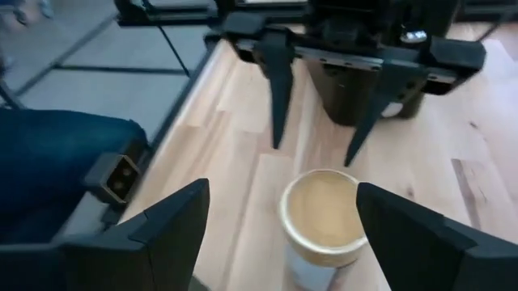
Please state the horizontal and vertical adjustment that aligns the gripper's axis with the jar located at column 324, row 218. Answer: 2.9 cm to the right and 4.2 cm down to line up with the jar located at column 324, row 218.
Tell me how far into the scene the jar located at column 324, row 218 sits, measured from the camera. Answer: 16.0 cm from the camera.
